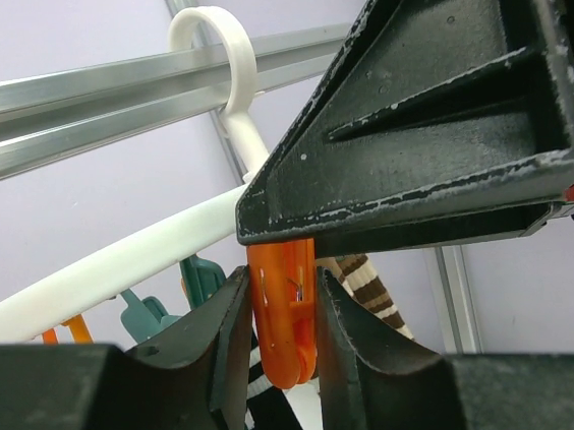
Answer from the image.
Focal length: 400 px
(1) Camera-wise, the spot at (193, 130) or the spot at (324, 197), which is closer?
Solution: spot at (324, 197)
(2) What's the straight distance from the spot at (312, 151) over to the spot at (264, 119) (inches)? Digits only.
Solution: 20
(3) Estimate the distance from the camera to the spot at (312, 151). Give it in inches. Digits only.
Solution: 4
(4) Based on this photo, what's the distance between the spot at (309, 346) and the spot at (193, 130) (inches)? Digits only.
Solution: 20
